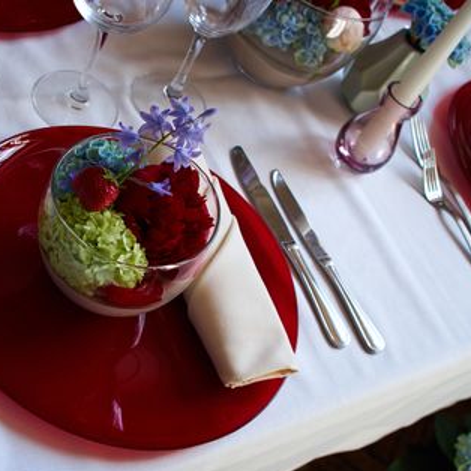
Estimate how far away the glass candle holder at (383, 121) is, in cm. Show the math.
Edge pixels: (398, 84), (347, 167)
Actual size across the view: about 11.9 cm
Size in pixels = sqrt((398 - 347)^2 + (167 - 84)^2) = 97 px
Focal length: about 750 px
Distance from the camera = focal length * actual size / size in pixels = 750 * 11.9 / 97 = 92.0 cm
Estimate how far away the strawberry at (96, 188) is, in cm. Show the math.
Edge pixels: (72, 188), (119, 188)
Actual size across the view: about 3.5 cm
Size in pixels = 119 - 72 = 47 px
Distance from the camera = focal length * actual size / size in pixels = 750 * 3.5 / 47 = 55.9 cm
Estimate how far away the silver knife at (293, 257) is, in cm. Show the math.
Edge pixels: (232, 147), (344, 347)
Actual size across the view: about 23.7 cm
Size in pixels = sqrt((344 - 232)^2 + (347 - 147)^2) = 229 px
Distance from the camera = focal length * actual size / size in pixels = 750 * 23.7 / 229 = 77.6 cm
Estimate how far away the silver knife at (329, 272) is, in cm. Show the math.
Edge pixels: (271, 171), (379, 353)
Actual size across the view: about 22.2 cm
Size in pixels = sqrt((379 - 271)^2 + (353 - 171)^2) = 212 px
Distance from the camera = focal length * actual size / size in pixels = 750 * 22.2 / 212 = 78.5 cm
